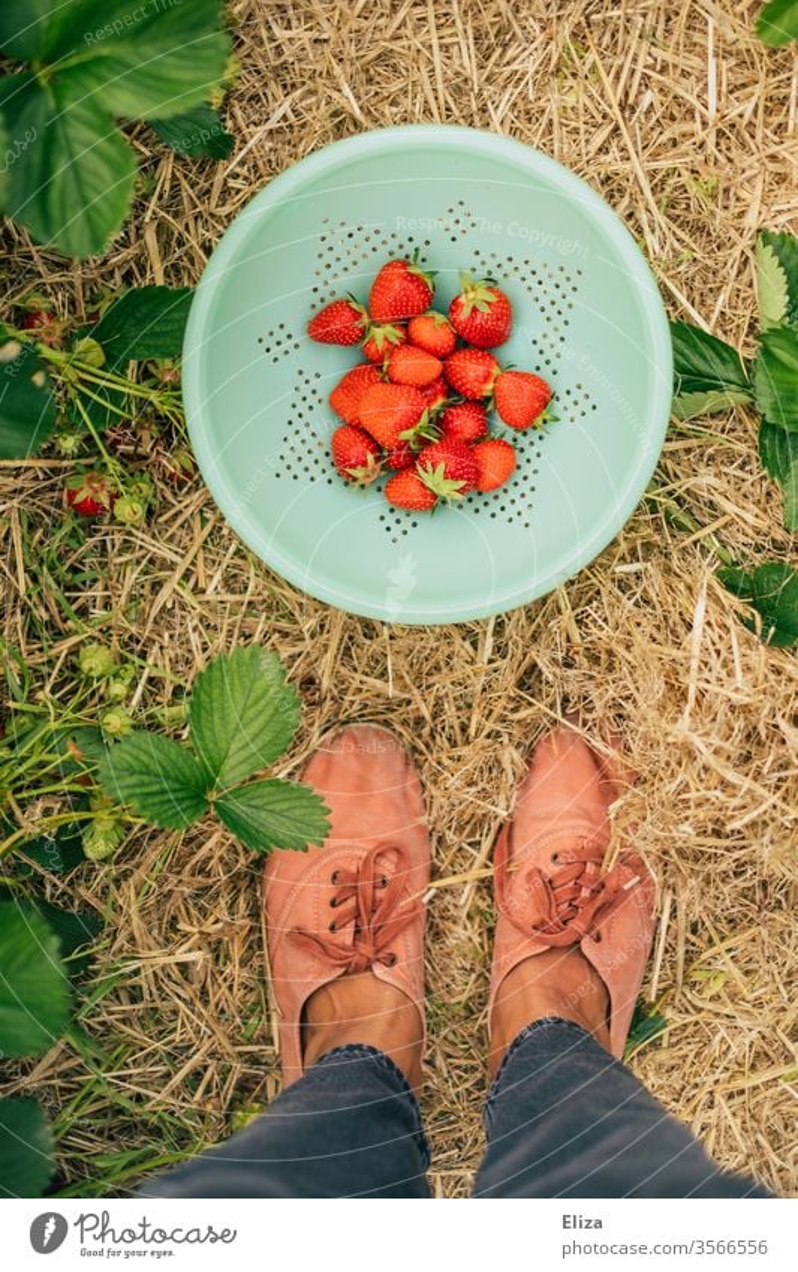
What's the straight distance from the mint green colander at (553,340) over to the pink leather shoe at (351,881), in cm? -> 34.4 centimeters
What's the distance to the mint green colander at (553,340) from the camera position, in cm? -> 95.1 centimeters
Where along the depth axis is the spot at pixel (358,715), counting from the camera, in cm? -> 97.7 centimeters
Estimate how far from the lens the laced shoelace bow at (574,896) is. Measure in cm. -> 98.4 centimeters
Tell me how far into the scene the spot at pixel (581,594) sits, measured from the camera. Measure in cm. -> 96.8 centimeters
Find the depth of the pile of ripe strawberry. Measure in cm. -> 91.8 centimeters
